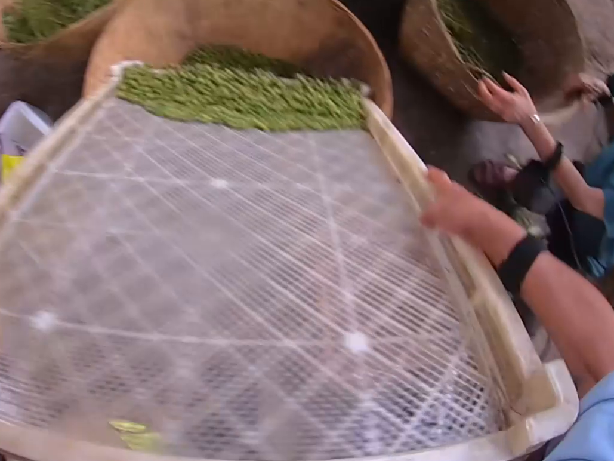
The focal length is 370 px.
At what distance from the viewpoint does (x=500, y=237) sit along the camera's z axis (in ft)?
1.06

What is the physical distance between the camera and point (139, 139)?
55.2cm

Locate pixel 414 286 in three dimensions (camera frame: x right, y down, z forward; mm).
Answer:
(113, 57, 367)

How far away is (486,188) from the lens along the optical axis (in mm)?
1217

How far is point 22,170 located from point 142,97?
33.1 centimetres

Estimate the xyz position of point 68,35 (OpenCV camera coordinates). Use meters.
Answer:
(-0.472, -0.404, 0.556)

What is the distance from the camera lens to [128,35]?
2.154 ft

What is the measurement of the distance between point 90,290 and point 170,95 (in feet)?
1.57

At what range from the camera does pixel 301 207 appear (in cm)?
46.9

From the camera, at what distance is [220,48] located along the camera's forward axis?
0.91 m

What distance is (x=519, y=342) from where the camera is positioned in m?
0.26

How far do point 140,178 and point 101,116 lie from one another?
238 millimetres

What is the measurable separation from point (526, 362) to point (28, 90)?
1.37m

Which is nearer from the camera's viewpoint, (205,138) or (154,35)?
(205,138)

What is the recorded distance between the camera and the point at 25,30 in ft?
2.04

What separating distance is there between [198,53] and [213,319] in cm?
81.0

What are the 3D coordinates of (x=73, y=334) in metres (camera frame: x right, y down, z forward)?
(-0.203, 0.096, 0.268)

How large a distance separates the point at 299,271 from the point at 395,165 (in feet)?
0.87

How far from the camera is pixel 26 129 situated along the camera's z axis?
70.3 centimetres
